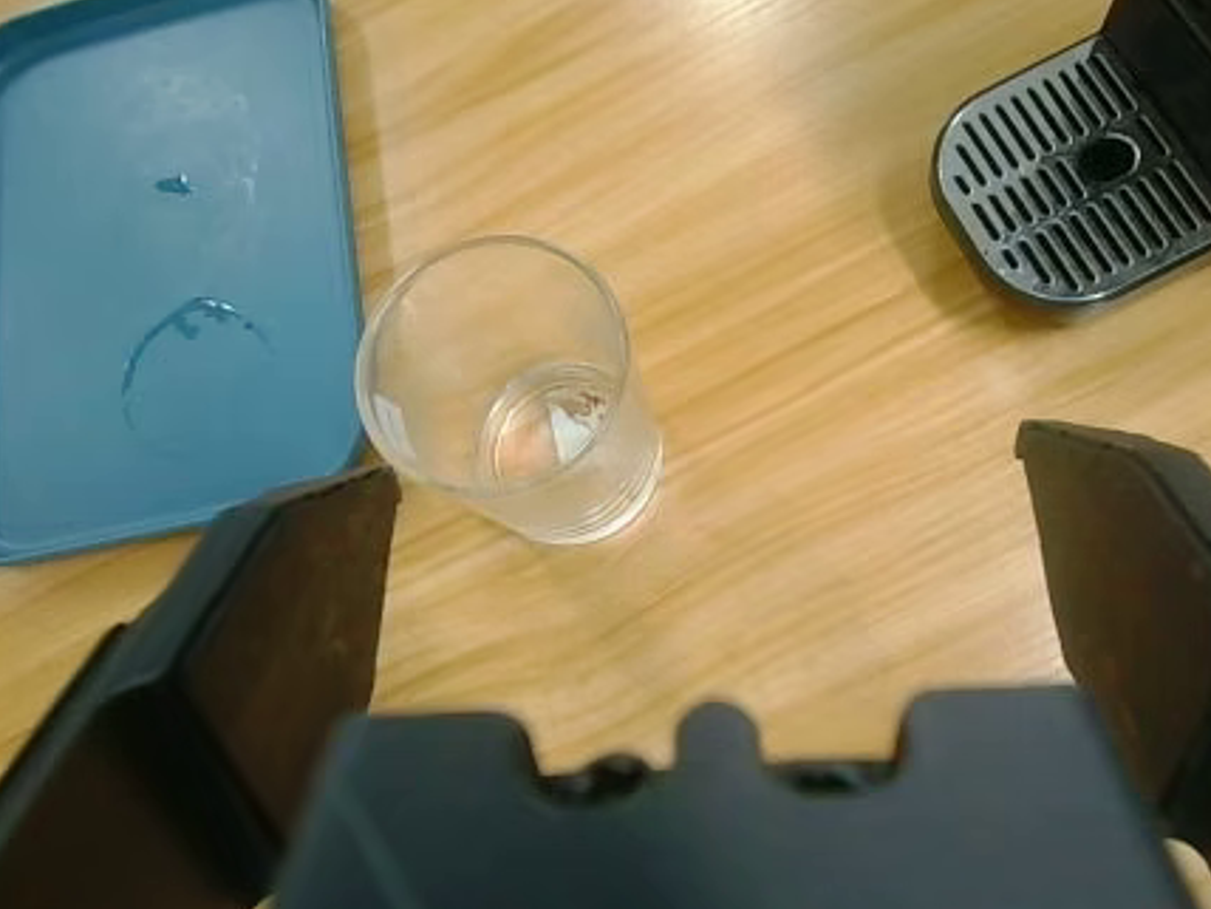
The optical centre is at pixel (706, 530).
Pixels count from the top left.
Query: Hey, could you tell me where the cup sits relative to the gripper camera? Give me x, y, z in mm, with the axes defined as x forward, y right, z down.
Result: (299, -74, -54)
